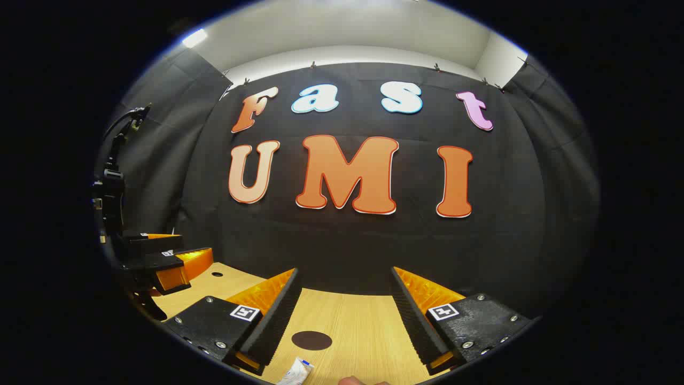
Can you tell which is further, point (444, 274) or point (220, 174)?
point (220, 174)

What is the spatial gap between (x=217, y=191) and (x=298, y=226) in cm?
50.0

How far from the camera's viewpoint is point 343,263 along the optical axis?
22.69 inches

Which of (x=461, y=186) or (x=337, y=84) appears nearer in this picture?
(x=461, y=186)

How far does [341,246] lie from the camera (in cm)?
58.0

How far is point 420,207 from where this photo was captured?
21.56 inches

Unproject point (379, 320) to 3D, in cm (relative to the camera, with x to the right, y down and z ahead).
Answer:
(10.6, 41.9, 37.9)

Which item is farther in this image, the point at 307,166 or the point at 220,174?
the point at 220,174

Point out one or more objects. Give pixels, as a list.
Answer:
- toothpaste (295,372)

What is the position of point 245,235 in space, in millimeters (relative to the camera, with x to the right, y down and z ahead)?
(-439, 190, 643)

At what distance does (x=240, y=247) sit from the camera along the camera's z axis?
641mm

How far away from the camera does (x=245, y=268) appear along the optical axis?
630 mm

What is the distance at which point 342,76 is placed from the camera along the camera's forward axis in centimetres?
66.1

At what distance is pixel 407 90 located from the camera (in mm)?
602

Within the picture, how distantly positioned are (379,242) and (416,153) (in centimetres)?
38.7

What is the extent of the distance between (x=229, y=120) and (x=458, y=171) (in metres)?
1.173

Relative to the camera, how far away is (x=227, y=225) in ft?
2.156

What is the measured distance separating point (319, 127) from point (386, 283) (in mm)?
736
